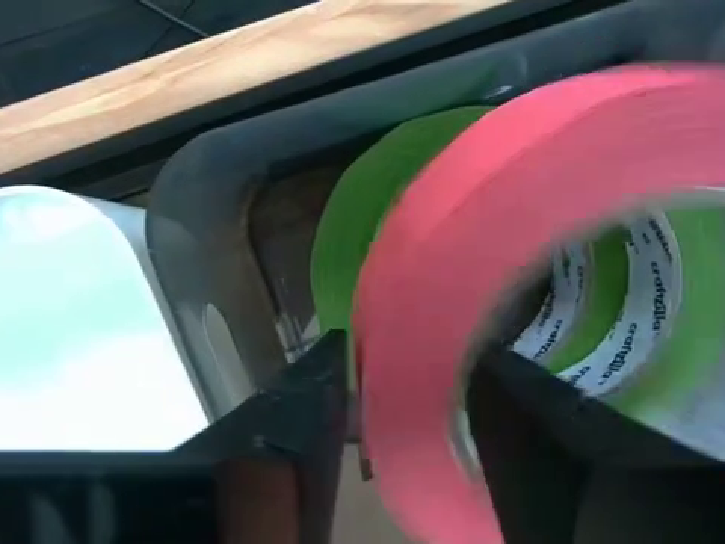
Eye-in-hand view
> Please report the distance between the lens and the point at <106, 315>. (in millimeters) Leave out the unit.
116
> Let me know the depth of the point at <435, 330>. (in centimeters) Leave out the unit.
9.3
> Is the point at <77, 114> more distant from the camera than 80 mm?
Yep.
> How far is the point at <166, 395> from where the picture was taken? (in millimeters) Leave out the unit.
121
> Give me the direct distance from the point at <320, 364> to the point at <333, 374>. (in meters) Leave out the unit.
0.004
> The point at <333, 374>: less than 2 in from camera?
Nope.
